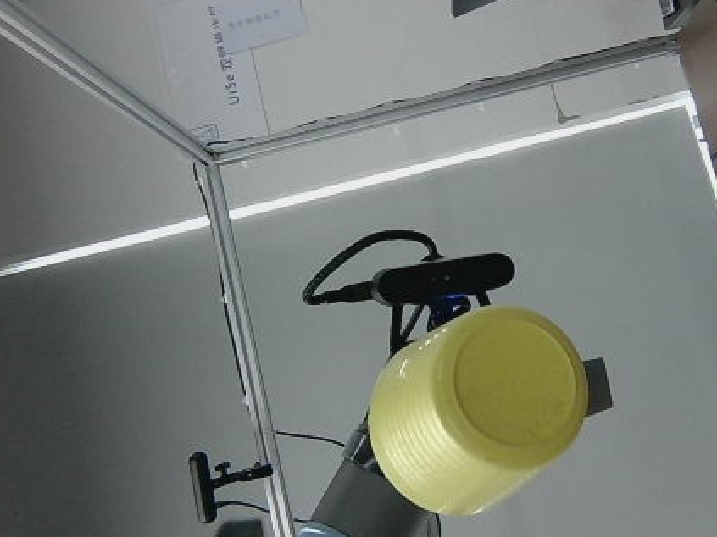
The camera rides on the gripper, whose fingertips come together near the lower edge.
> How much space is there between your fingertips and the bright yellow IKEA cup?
Close to 0.141 metres.
